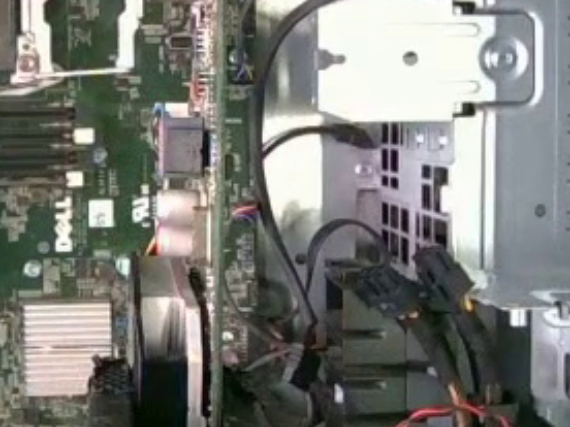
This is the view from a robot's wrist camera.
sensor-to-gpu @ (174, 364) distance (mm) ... 134
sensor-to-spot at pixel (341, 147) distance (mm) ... 418
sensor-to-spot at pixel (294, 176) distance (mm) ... 412
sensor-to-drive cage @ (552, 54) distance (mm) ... 333
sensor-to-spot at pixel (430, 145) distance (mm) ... 351
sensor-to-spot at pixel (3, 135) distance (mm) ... 365
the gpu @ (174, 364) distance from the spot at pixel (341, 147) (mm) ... 293
